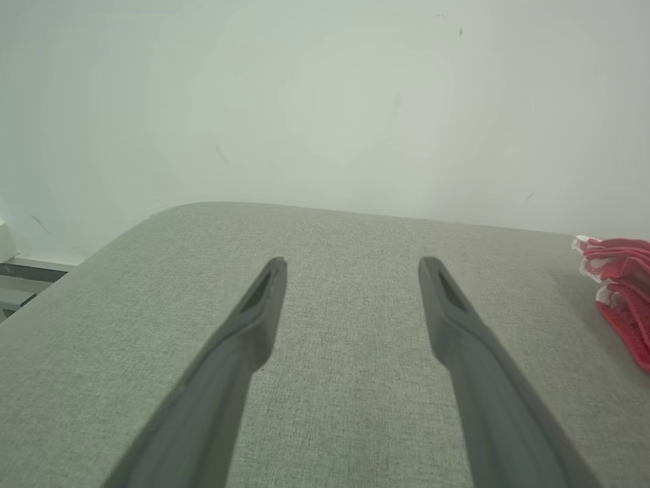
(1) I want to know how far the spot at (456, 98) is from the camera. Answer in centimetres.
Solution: 54
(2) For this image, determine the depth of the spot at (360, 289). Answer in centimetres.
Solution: 30
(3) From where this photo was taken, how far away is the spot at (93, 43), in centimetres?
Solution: 59
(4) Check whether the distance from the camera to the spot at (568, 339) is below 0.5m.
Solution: Yep.
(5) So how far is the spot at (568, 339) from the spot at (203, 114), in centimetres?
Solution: 64
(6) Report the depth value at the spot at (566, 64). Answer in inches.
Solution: 19
